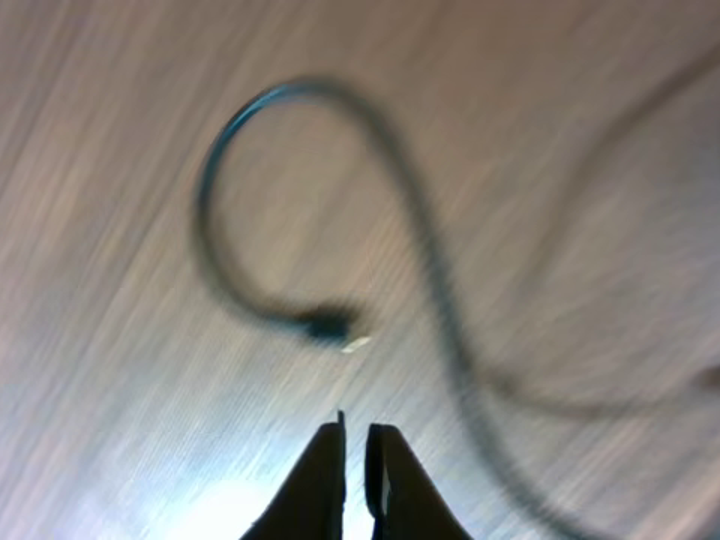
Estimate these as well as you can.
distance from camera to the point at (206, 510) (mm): 242
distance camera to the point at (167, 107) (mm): 254
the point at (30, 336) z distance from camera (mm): 296
